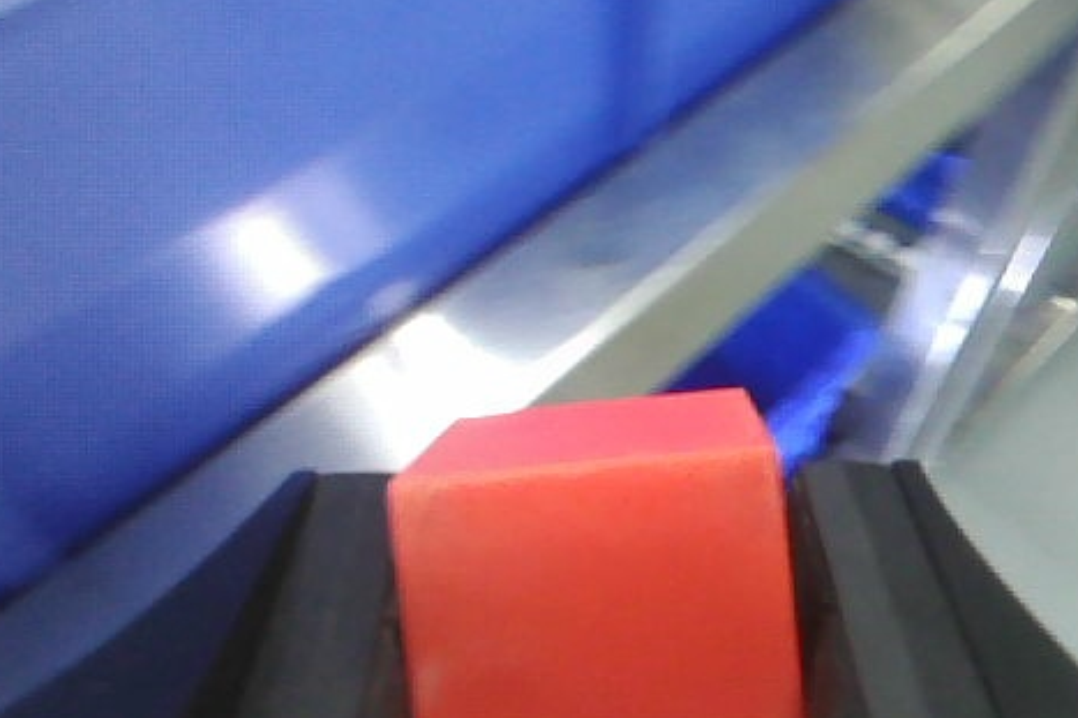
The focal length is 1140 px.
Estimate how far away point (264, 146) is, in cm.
22.5
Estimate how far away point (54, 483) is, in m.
0.23
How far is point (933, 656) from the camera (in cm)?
8.6
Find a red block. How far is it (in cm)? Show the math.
Pixel: (599, 619)
Edge pixels: (407, 644), (793, 608)
Apparent size = sqrt((793 - 407)^2 + (644 - 608)^2) = 388 px
Actual size: about 3.4 cm
Depth = focal length * actual size / apparent size = 1140 * 3.4 / 388 = 10.0 cm
